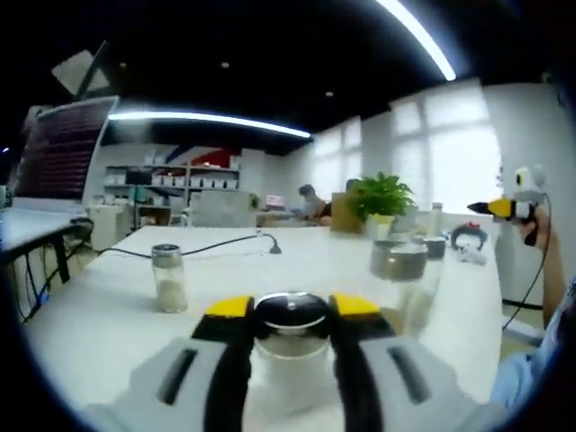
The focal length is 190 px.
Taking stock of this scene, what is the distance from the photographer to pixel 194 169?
178.09 inches

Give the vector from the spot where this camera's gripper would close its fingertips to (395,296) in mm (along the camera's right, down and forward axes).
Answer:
(87, 18, 2)

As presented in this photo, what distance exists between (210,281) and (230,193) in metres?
1.29

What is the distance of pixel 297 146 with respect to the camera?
5176mm

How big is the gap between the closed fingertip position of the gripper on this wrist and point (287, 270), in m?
0.30

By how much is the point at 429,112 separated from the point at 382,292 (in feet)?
9.45

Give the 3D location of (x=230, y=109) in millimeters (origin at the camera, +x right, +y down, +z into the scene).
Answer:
(-1311, -2207, 3392)

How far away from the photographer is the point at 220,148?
4.94 m

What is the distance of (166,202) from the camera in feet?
13.73

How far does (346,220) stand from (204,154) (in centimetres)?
495.1

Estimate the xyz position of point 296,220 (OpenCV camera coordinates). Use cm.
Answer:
(6.2, 11.9, 287.9)

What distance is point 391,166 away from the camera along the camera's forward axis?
2.55 metres

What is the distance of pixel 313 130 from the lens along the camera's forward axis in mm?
4255

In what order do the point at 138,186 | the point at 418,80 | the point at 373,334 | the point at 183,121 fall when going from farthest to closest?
the point at 183,121 → the point at 138,186 → the point at 418,80 → the point at 373,334

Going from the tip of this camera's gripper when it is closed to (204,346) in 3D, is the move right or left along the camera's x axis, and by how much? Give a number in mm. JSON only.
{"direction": "left", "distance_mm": 30}

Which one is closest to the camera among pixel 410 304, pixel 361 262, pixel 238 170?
pixel 410 304

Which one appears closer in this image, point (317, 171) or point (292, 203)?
point (317, 171)

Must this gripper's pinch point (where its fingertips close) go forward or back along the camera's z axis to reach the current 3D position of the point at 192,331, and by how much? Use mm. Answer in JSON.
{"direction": "forward", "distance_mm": 38}

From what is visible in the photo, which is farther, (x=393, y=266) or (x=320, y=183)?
(x=320, y=183)

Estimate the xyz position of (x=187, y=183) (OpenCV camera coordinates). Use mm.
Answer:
(-2767, -793, 4350)

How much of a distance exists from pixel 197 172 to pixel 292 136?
282.4 cm

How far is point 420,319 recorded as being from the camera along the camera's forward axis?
0.584 feet

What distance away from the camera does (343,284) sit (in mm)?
341

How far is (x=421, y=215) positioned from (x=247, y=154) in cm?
476.3

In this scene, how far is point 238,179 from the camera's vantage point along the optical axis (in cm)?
505.6

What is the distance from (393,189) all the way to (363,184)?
6.91 inches

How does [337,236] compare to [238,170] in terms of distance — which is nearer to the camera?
[337,236]
